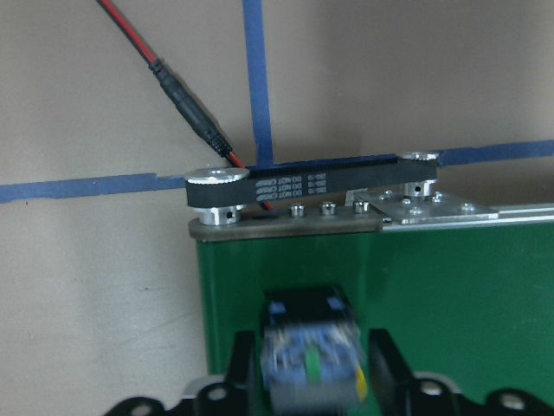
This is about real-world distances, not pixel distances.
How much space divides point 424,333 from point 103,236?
18.1cm

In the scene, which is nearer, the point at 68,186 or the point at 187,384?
the point at 68,186

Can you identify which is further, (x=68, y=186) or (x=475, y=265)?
(x=68, y=186)

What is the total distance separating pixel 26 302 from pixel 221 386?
7.18 inches

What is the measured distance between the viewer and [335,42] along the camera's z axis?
221 millimetres

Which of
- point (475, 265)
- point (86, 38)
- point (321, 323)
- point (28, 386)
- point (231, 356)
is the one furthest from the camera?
point (28, 386)

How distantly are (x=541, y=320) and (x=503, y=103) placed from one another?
12.5 cm

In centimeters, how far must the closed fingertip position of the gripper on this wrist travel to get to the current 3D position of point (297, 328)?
1.3

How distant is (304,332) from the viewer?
15.6cm

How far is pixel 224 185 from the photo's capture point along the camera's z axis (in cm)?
16.0

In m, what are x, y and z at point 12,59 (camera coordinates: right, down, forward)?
(-0.138, -0.078, 0.207)

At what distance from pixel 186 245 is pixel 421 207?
0.13 metres

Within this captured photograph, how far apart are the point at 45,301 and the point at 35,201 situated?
2.39 inches

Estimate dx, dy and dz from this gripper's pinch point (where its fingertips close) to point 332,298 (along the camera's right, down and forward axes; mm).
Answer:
(10, -20, 11)

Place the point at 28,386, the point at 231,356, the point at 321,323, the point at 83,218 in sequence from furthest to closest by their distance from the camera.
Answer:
the point at 28,386
the point at 83,218
the point at 321,323
the point at 231,356

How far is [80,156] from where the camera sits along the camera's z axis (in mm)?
221

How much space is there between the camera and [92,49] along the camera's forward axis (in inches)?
8.25

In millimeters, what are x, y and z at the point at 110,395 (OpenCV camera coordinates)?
(-109, 120, 258)

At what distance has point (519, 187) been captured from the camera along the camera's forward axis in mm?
251

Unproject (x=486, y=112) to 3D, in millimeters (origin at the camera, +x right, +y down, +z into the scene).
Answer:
(123, -58, 238)

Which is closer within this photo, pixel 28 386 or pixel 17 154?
pixel 17 154

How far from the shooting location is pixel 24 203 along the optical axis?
224mm

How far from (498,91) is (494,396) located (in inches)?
7.52

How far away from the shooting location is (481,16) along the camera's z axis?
0.739 feet

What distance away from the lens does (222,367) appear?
0.590 ft

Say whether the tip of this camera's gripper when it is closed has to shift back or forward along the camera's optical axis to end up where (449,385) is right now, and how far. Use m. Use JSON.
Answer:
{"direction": "back", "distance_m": 0.047}

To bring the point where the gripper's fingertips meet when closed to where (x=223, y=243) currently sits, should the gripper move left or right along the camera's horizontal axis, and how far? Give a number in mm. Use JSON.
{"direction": "left", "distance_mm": 35}
